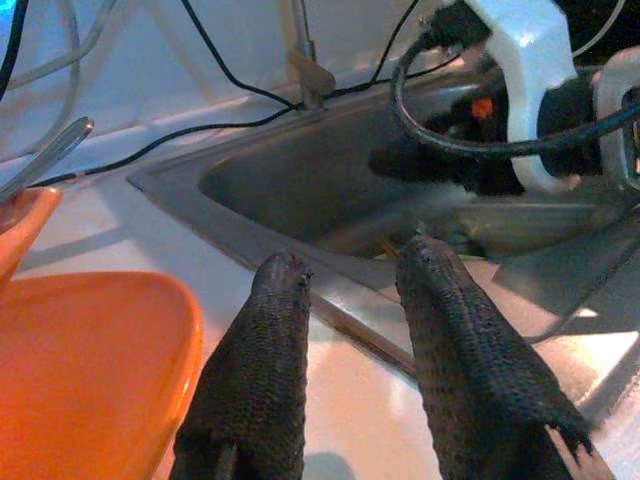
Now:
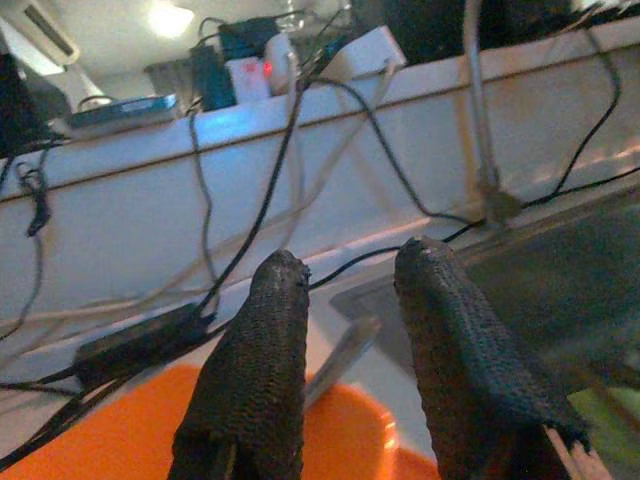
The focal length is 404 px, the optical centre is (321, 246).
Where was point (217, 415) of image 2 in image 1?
on the gripper
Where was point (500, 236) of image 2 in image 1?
[317, 117]
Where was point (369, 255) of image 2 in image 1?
[181, 133]
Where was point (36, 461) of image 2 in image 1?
out of view
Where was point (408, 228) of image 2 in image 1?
[226, 107]
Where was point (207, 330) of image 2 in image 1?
out of view
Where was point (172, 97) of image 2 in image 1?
out of view
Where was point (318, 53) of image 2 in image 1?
out of view
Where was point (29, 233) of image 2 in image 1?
out of view
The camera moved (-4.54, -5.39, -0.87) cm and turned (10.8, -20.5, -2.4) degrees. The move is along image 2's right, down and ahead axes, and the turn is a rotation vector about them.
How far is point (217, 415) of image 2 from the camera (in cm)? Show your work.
Match in image 1: it moves with the camera, so can't triangulate
Depth by eye ≈ 5.8 cm
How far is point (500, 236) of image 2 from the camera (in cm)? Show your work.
Match in image 1: (317, 117)
Lens distortion: small
Without the rotation = (317, 117) rotated by (-10.8, 20.5, 2.4) degrees = (469, 195)
Disparity in y = 195 - 236 = -41 px
Pixels from centre = 195 - 246 = -51 px
Depth = (focal length · move down - pixels from centre · move ahead) / disparity = (404 · (-5.39) - (-51) · (-0.87)) / (-41) = (-2177.56 - 44.37) / (-41) = -2221.93 / (-41) = 54.2 cm
